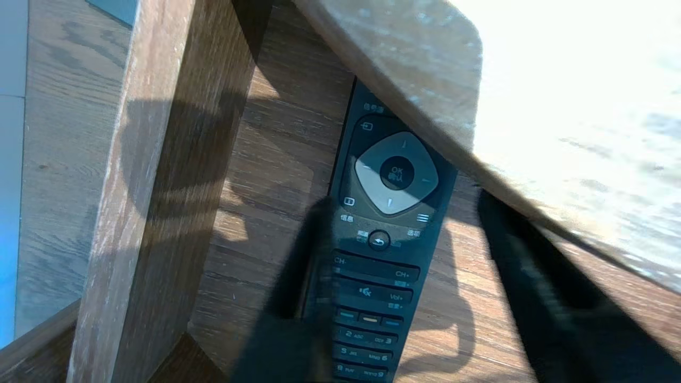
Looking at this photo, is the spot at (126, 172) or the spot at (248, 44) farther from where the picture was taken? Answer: spot at (248, 44)
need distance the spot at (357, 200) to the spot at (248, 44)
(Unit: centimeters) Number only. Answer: 7
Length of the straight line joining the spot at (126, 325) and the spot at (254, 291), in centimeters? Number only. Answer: 7
